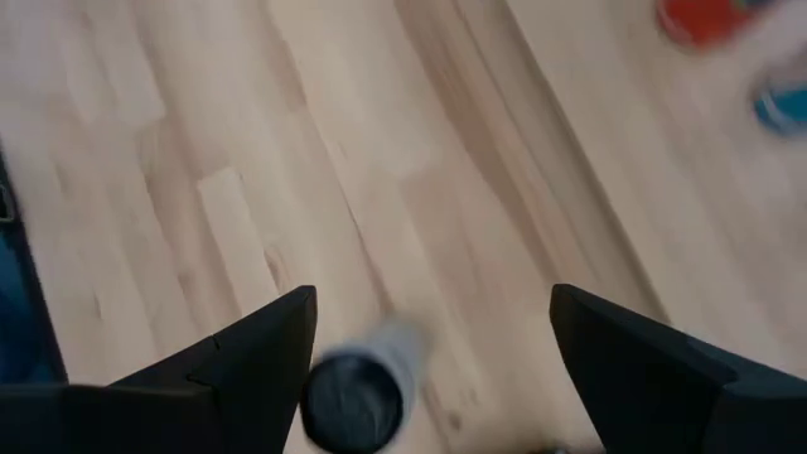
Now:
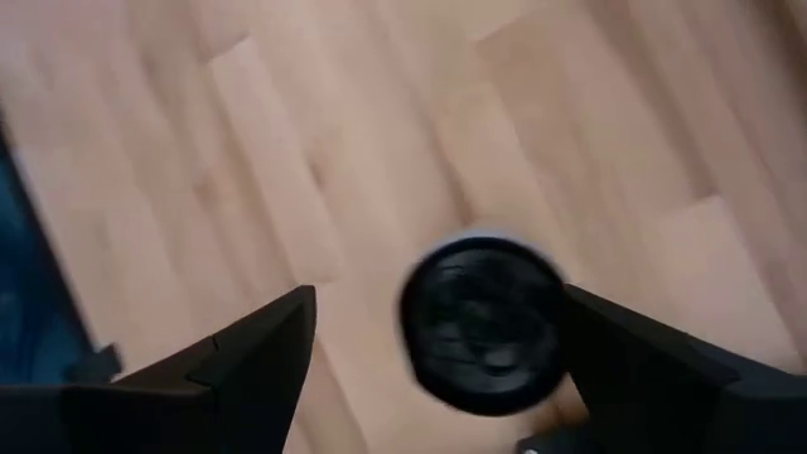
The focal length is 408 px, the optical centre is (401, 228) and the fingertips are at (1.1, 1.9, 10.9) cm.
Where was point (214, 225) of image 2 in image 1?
[191, 306]
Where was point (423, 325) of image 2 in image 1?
[318, 400]
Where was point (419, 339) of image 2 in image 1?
[313, 410]
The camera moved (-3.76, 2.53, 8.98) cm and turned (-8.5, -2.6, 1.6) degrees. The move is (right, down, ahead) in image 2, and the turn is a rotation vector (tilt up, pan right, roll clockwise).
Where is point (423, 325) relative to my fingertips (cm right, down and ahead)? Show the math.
Same point in image 1: (318, 400)
Lens distortion: small
Corrected for the turn = (318, 400) rotated by (8.5, 2.6, -1.6) degrees = (344, 333)
Disparity in x = 344 − 423 = -79 px
Pixels from centre = 344 − 401 = -57 px
Depth = (focal length × move right − pixels from centre × move ahead) ÷ disparity = (408 × (-3.76) − (-57) × 8.98) ÷ (-79) = (-1534.08 − (-511.86)) ÷ (-79) = -1022.22 ÷ (-79) = 12.9 cm
Right of the camera = (x − centre x) × depth ÷ focal length = (423 − 401) × 12.9 ÷ 408 = 0.7 cm
Down from the camera = (y − centre y) × depth ÷ focal length = (325 − 228) × 12.9 ÷ 408 = 3.1 cm
Offset = (right, down, depth) − fingertips = (0.7, 3.1, 12.9) − (1.1, 1.9, 10.9) = (-0.4, 1.2, 2.0) cm
Between the fingers? no
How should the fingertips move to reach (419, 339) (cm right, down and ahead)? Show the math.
Same point in image 1: (313, 410)
Lens distortion: small
Corrected for the turn = (313, 410) rotated by (8.5, 2.6, -1.6) degrees = (340, 342)
Disparity in x = 340 − 419 = -79 px
Pixels from centre = 340 − 401 = -61 px
Depth = (focal length × move right − pixels from centre × move ahead) ÷ disparity = (408 × (-3.76) − (-61) × 8.98) ÷ (-79) = (-1534.08 − (-547.78)) ÷ (-79) = -986.3 ÷ (-79) = 12.5 cm
Right of the camera = (x − centre x) × depth ÷ focal length = (419 − 401) × 12.5 ÷ 408 = 0.6 cm
Down from the camera = (y − centre y) × depth ÷ focal length = (339 − 228) × 12.5 ÷ 408 = 3.4 cm
Offset = (right, down, depth) − fingertips = (0.6, 3.4, 12.5) − (1.1, 1.9, 10.9) = (-0.5, 1.5, 1.6) cm
Between the fingers? no
